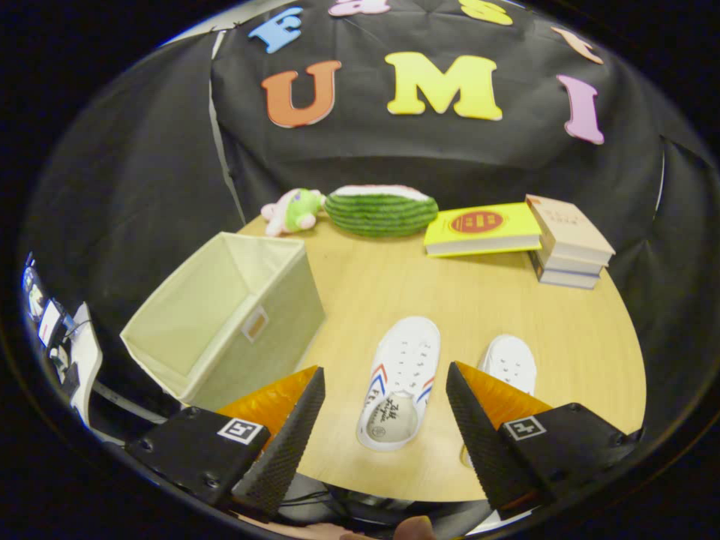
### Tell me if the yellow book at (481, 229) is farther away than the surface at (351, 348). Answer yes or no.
Yes.

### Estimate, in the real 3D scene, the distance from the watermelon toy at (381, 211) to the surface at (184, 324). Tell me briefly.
50.1 cm

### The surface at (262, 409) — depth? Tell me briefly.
About 8.6 cm from the camera.

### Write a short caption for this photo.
A two-fingered gripper reaches toward a pair of white shoes on a wooden table with a bin, toys and books.

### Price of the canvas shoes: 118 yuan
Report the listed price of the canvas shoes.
The canvas shoes are listed at 118 yuan.

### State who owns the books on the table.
Can't tell from the photo

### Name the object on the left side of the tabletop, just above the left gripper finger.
A pale green fabric storage bin

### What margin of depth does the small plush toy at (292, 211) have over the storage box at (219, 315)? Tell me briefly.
24.1 cm.

